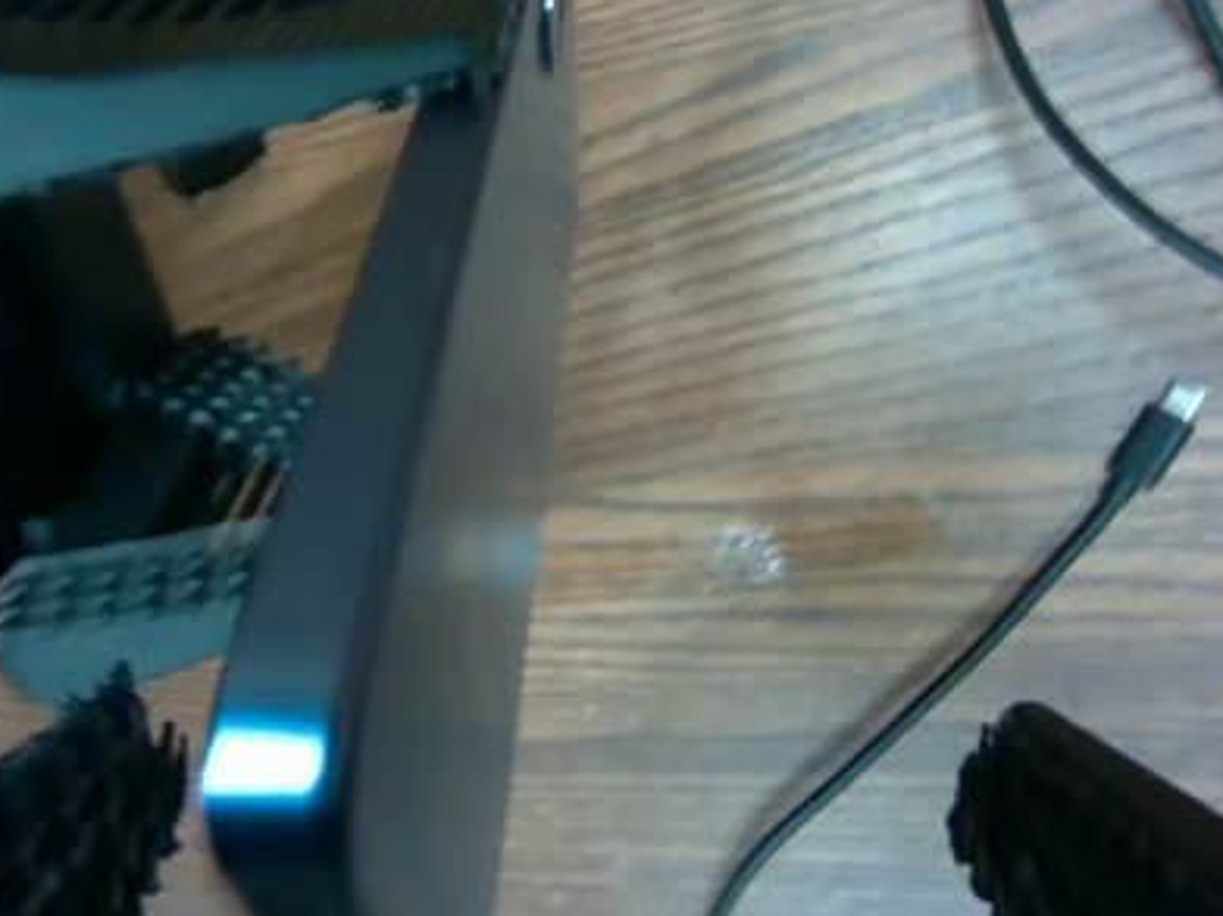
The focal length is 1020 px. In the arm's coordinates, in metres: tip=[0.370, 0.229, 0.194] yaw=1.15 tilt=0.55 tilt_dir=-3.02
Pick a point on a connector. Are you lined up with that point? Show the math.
Connector: at (1162, 429)
Spot straight below the gripper: (592, 752)
Offset right in the picture ~ 0.087 m
Offset up in the picture ~ 0.028 m
Picture right, in the arm's axes = (cos(yaw), sin(yaw)) = (cos(1.15), sin(1.15)) = (0.408, 0.913)
Picture up, in the arm's axes = (-sin(yaw), cos(yaw)) = (-0.913, 0.408)
Move = offset right * picture right + offset up * picture up = 0.087 * (0.408, 0.913) + 0.028 * (-0.913, 0.408) = (0.010, 0.091) m
New position = tip + move = (0.370, 0.229) + (0.010, 0.091) = (0.380, 0.320) m
Length of the move = sqrt(0.010**2 + 0.091**2) = 0.092 m
Lined up (within 0.02 m)? 0.092 >= 0.02, so no
